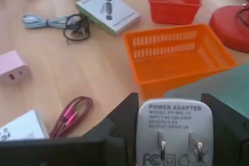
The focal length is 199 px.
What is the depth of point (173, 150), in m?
0.078
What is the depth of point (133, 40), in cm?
33.9
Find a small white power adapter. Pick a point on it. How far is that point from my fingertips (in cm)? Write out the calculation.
Where the fingertips would meet: at (173, 109), depth ≈ 10.9 cm
Small white power adapter: at (174, 130), depth ≈ 7.9 cm
Ahead = object depth - fingertip depth = 7.9 - 10.9 = -3.0 cm
Right of the fingertips ≈ -0.2 cm
Down from the fingertips ≈ 0.4 cm
Distance = sqrt(ahead^2 + right^2 + down^2) = sqrt((-3.0)^2 + (-0.2)^2 + 0.4^2) = 3.0 cm
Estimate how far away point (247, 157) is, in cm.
6.5
